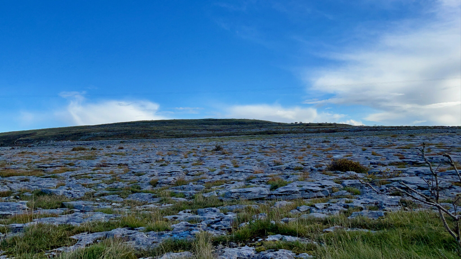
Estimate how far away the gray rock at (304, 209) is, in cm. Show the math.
Edge pixels: (297, 209), (310, 206)
Physical size ≈ 35.6 cm
Apparent size = √((310 - 297)² + (209 - 206)²) = 13 px
Focal length ≈ 260 px
Distance from the camera = focal length × physical size / apparent size = 260 × 35.6 / 13 = 712.0 cm
